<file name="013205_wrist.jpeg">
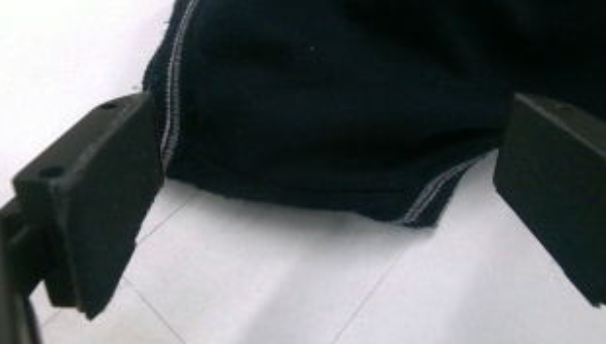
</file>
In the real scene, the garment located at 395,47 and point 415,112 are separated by 0.031 m, point to point.
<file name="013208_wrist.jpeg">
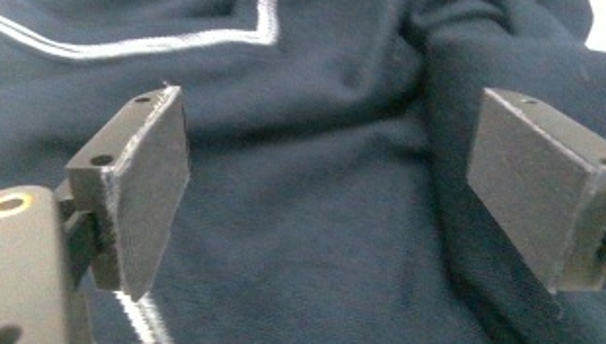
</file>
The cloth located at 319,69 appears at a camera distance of 0.221 m.
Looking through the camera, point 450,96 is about 0.198 m away.
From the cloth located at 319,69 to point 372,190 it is 0.069 m.
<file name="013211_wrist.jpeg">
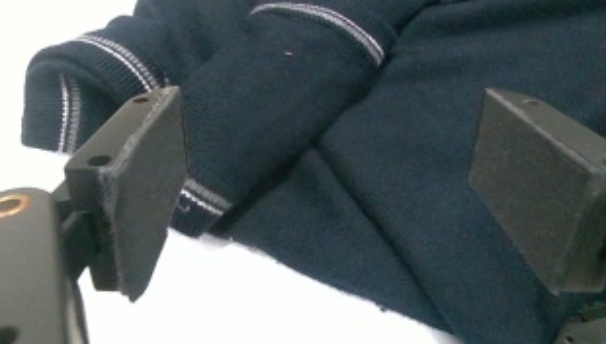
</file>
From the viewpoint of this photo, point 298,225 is 0.201 m away.
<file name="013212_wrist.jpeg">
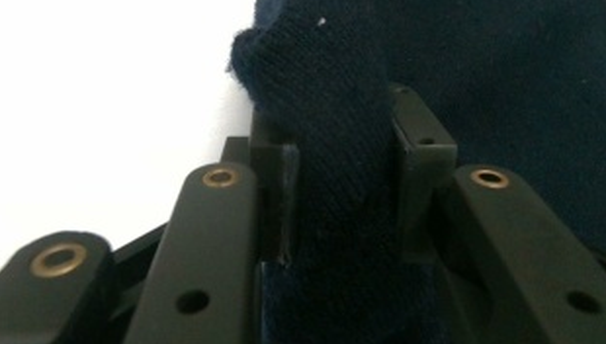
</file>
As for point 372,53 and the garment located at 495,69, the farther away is the garment located at 495,69.
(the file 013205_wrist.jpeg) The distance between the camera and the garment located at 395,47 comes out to 0.189 m.
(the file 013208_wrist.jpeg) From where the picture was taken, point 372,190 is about 0.209 m away.
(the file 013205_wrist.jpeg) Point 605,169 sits 0.074 m from the camera.
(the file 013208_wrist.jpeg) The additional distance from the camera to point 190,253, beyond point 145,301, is 0.029 m.
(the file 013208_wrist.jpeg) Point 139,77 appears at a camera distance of 0.208 m.
